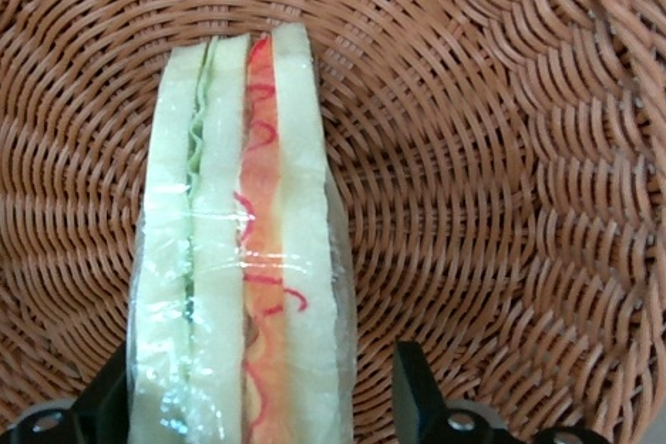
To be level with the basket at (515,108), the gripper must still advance 4 cm.
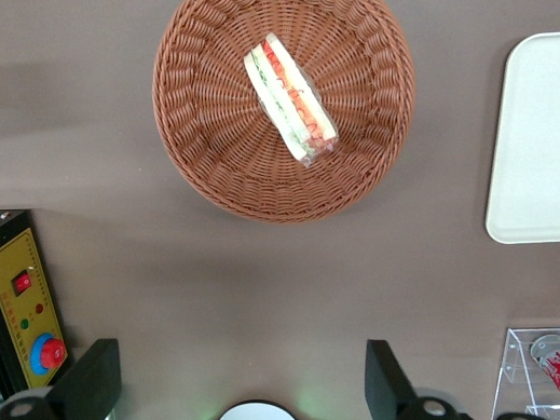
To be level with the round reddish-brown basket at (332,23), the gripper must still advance 35 cm.
